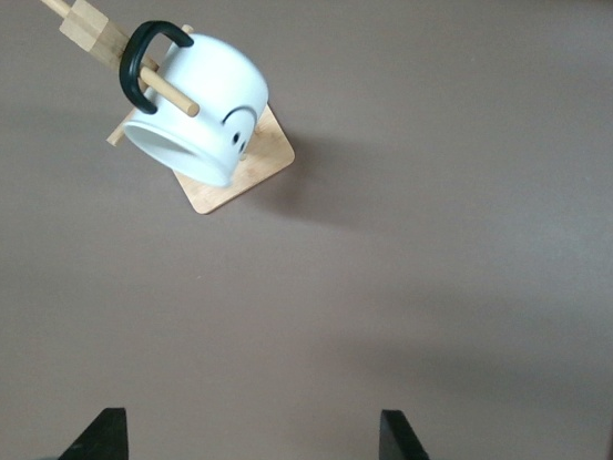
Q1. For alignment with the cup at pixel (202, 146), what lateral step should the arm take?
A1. Left by 4.6 centimetres

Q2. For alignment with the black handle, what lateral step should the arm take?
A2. Left by 8.8 centimetres

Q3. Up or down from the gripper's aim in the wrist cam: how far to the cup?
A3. Up by 13.8 centimetres

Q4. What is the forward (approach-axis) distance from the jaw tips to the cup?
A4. ~15.8 centimetres

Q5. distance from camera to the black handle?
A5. ~27.7 centimetres

